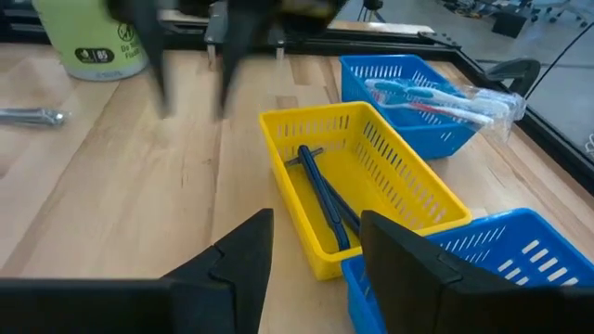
For alignment with the yellow bin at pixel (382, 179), what lateral step should the arm take?
A. 7.0 cm to the left B. 7.0 cm to the right
B
tcp to the yellow bin along the approach axis, how far
A. 16.0 cm B. 10.7 cm
A
